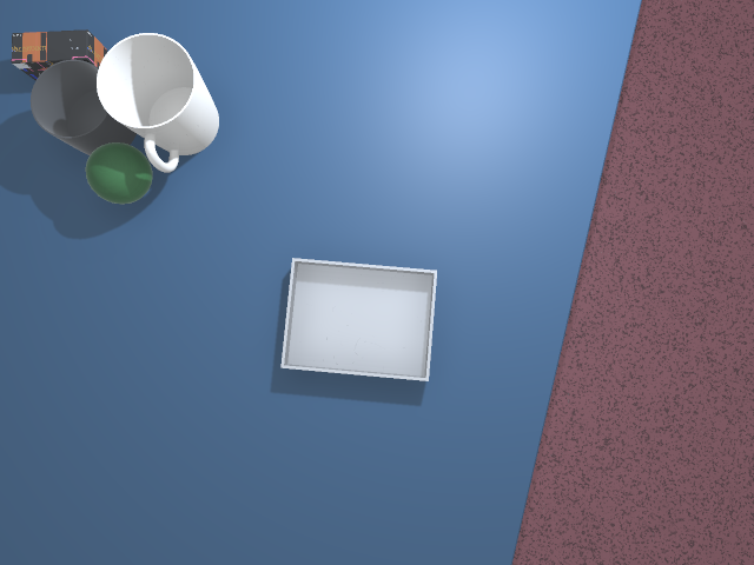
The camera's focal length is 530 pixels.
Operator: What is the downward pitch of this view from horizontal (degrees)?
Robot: 84
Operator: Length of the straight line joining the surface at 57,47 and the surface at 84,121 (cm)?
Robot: 8.1
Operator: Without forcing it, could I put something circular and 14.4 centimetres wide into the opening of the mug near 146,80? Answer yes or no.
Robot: no
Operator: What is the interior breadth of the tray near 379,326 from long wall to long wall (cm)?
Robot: 11.4
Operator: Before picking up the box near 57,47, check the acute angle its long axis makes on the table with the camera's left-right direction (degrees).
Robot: 2
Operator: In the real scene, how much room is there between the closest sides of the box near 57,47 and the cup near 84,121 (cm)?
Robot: 1.2
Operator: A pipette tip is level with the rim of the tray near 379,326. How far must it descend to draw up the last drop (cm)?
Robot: 2.2
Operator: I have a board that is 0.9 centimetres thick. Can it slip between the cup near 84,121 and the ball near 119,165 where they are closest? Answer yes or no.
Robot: no
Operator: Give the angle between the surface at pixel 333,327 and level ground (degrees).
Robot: 0
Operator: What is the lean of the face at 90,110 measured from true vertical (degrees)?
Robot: 90
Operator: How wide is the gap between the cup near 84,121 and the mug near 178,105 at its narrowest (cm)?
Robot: 0.7
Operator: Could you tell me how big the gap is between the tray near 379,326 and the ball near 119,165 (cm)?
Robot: 17.9
